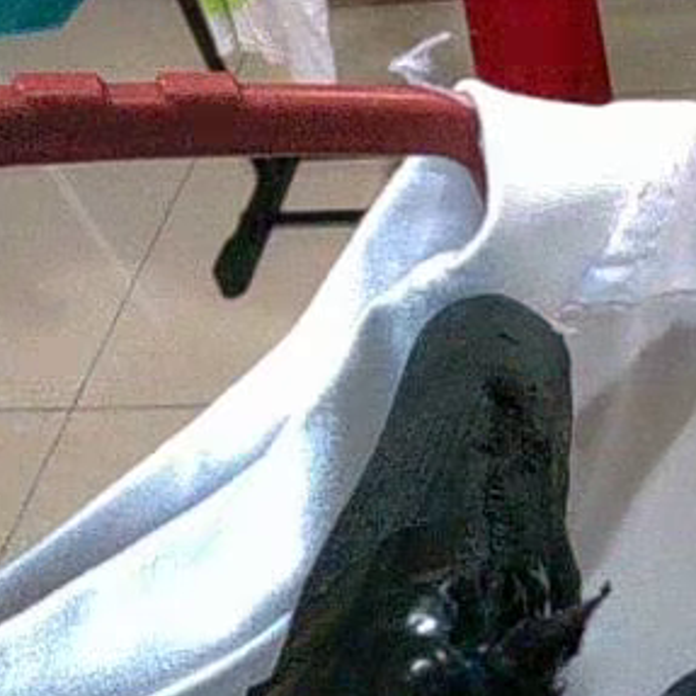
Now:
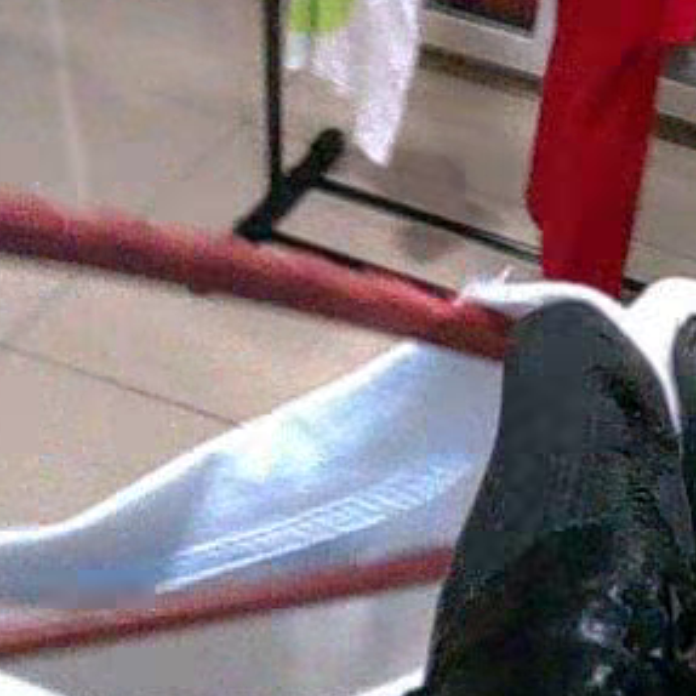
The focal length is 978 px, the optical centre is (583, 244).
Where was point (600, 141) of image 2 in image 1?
[544, 7]
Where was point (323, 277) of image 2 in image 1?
moved
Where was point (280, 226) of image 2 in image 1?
[282, 206]
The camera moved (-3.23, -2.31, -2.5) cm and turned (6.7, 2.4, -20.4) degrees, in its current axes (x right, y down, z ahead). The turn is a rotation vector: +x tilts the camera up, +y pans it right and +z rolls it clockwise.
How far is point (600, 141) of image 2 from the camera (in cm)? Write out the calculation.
In image 1: (544, 7)
Lens distortion: small
With the camera's turn undone = (544, 7) rotated by (-6.7, -2.4, 20.4) degrees = (568, 117)
Shift in x = 568 - 600 = -32 px
Pixels from centre = 568 - 583 = -15 px
Depth = (focal length * move right - pixels from centre * move ahead) / shift = (978 * (-3.23) - (-15) * (-2.5)) / (-32) = (-3158.94 - 37.5) / (-32) = -3196.44 / (-32) = 99.9 cm
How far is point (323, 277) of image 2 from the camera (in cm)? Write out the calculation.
In image 1: it moved, so can't triangulate
Depth by eye ~ 10.6 cm
